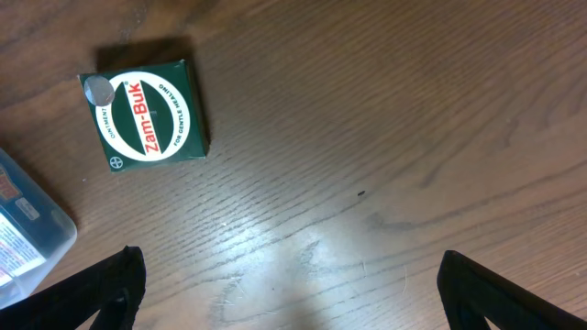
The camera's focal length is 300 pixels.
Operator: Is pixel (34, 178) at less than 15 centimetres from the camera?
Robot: no
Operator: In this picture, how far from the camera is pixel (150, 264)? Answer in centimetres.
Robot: It's 24.7 centimetres away.
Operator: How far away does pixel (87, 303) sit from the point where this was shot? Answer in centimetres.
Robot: The camera is 7.0 centimetres from pixel (87, 303).
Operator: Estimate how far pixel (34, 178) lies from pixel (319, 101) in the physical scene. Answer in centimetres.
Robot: It's about 21.4 centimetres.
